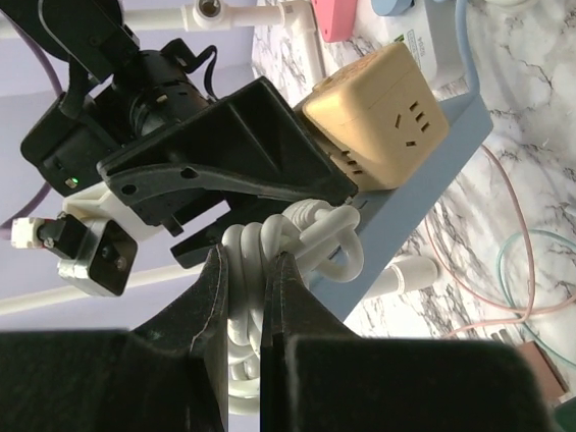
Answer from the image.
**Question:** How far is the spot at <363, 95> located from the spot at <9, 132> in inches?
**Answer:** About 35.4 inches

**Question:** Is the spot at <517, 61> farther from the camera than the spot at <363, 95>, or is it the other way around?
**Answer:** The spot at <517, 61>

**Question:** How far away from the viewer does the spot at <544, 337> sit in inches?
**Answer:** About 12.3 inches

